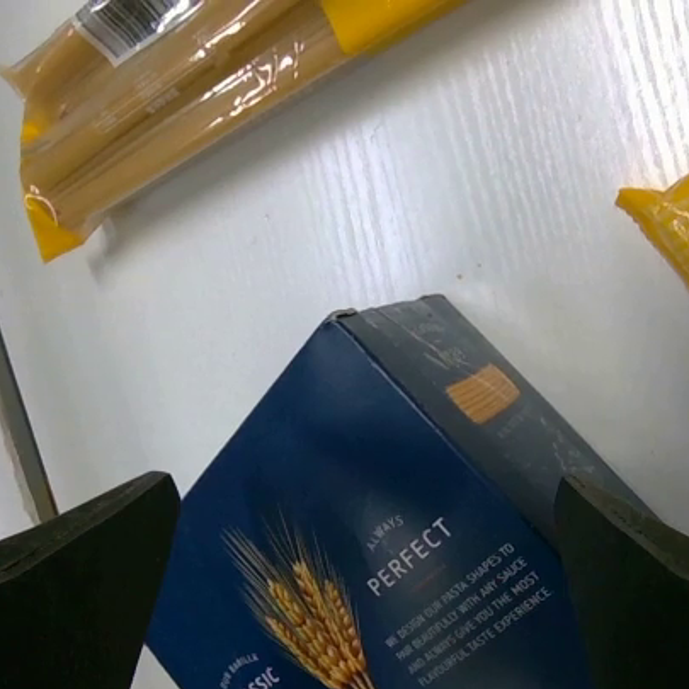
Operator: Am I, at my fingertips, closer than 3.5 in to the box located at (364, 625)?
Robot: Yep.
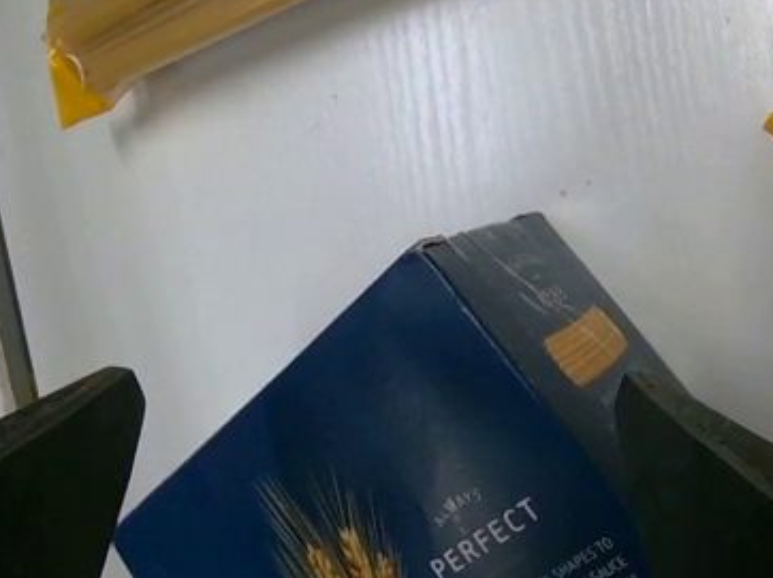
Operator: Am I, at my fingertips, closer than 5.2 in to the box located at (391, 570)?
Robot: Yep.
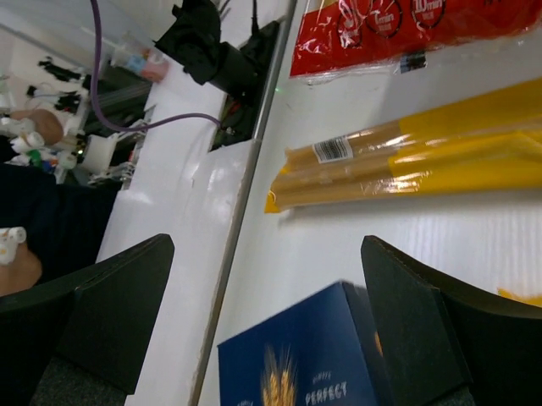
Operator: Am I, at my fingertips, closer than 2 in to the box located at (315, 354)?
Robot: Nope.
